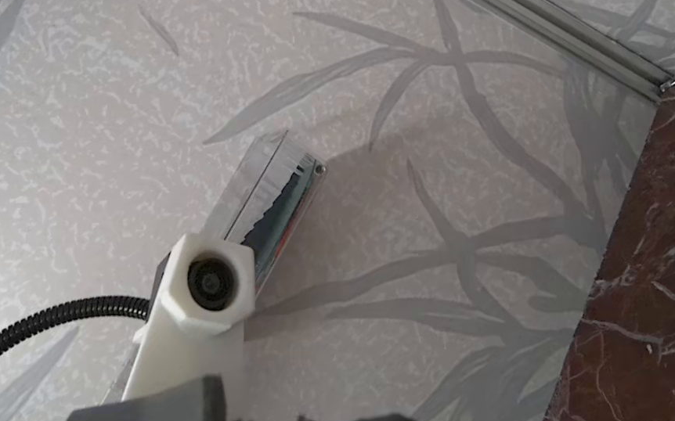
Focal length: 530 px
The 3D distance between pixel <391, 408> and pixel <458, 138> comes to twelve inches.
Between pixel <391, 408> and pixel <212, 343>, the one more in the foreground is pixel <212, 343>.
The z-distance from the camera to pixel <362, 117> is twenty-six inches.
